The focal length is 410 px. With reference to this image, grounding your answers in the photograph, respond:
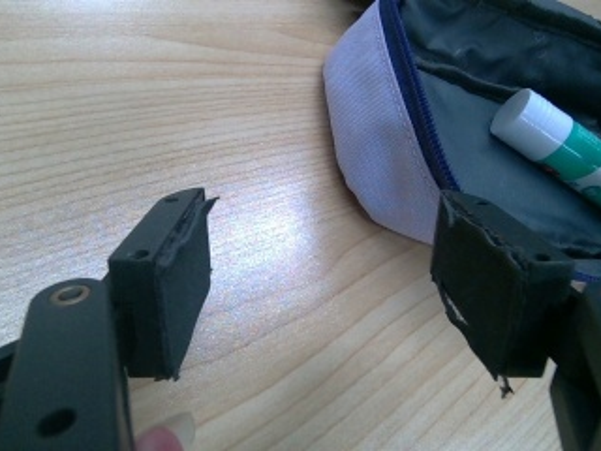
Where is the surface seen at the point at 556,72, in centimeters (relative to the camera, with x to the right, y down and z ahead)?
(14.3, -8.5, 22.7)

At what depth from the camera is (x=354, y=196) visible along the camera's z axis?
0.531ft

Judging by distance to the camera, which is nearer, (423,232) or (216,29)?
(423,232)

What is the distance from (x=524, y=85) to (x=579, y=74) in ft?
0.101

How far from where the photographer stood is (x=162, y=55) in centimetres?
15.5

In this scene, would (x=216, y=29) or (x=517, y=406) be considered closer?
(x=517, y=406)

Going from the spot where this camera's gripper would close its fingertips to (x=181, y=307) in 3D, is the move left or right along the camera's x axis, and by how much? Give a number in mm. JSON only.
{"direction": "left", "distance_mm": 27}

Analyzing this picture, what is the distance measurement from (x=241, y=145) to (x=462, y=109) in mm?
117

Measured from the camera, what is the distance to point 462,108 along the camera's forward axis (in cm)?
20.2

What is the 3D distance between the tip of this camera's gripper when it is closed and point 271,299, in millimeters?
38

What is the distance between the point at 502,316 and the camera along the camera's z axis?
0.075 meters

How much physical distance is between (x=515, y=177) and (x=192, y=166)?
150 millimetres

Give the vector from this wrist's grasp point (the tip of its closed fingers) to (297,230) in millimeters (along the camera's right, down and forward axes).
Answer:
(-5, 6, 37)

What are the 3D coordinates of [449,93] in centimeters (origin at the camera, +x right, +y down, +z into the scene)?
(7.4, -6.6, 20.3)

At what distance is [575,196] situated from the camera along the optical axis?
0.208 metres

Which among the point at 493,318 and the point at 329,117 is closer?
the point at 493,318

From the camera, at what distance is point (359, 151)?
0.485 feet

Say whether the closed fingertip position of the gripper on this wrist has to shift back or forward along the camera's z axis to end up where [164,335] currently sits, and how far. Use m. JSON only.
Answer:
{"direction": "back", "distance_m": 0.034}

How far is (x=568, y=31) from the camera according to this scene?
21.4 cm

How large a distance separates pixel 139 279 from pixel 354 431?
0.282ft

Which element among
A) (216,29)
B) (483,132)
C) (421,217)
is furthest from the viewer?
(483,132)

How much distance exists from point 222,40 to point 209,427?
14.7 centimetres

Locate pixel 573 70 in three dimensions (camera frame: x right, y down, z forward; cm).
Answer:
(15.2, -8.6, 22.7)

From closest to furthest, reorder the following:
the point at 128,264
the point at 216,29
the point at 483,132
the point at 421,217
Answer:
1. the point at 128,264
2. the point at 421,217
3. the point at 216,29
4. the point at 483,132

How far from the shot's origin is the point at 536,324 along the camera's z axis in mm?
72

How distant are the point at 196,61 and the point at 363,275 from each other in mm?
106

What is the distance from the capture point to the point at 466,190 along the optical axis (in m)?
0.173
